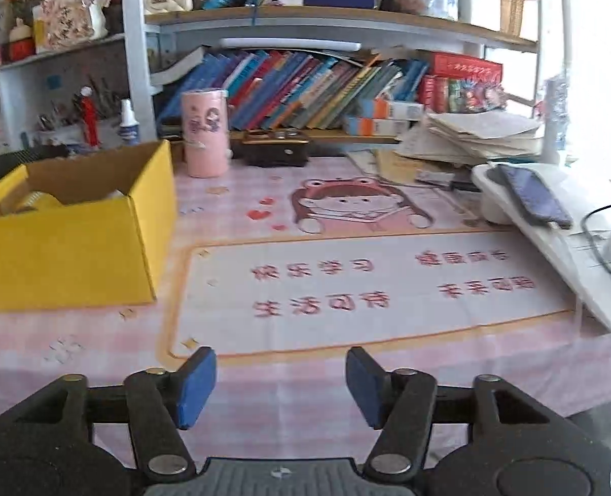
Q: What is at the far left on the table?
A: It is an open yellow box.
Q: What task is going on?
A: No task is clearly under way, as the gripper is open and empty in front of a desk.
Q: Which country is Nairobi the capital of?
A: Nairobi is the capital of Kenya.
Q: Check whether the distance from the camera to the phone seen at (534, 197) exceeds 7.5 in. Return a boolean.
A: true
Q: Judging from the image, how far is the phone seen at (534, 197) from the white mat seen at (374, 288) (inches)? Just the number.
A: 10.8
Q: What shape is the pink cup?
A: The pink cup is roughly cylindrical.
